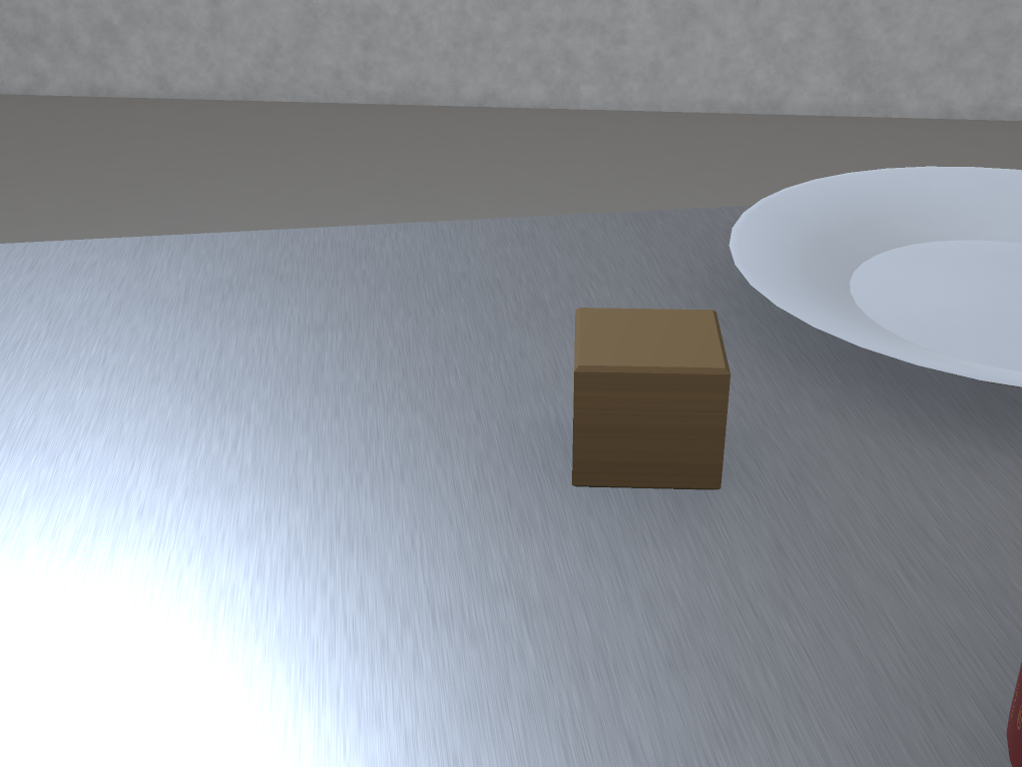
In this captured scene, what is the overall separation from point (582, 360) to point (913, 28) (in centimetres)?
356.5

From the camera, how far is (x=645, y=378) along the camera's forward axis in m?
0.30

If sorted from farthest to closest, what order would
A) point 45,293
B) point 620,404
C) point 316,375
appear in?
point 45,293
point 316,375
point 620,404

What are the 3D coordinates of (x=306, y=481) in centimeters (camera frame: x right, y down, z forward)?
(-5.4, 2.6, 32.5)

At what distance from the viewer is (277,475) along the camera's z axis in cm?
32.7

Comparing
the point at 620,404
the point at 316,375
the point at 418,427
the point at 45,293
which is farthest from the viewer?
the point at 45,293

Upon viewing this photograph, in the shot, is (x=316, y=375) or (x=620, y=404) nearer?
(x=620, y=404)

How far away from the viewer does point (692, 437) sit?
311 mm

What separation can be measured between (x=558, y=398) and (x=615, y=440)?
54 mm

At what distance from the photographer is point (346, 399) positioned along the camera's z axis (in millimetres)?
365

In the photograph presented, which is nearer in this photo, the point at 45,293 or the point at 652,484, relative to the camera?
the point at 652,484

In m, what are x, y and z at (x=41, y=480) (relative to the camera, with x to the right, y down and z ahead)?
(-0.125, 0.026, 0.326)

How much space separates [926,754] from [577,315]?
0.15m

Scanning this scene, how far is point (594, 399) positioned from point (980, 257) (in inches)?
8.42

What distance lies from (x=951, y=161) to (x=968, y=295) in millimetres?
3085

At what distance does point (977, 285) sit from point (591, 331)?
0.18m

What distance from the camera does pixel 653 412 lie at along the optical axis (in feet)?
1.01

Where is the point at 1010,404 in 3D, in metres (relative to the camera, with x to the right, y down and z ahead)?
(0.146, 0.006, 0.359)

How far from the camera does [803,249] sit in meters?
0.44

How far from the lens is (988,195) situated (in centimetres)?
48.1

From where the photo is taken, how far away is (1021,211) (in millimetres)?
473

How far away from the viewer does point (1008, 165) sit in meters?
3.24

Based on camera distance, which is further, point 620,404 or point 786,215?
point 786,215
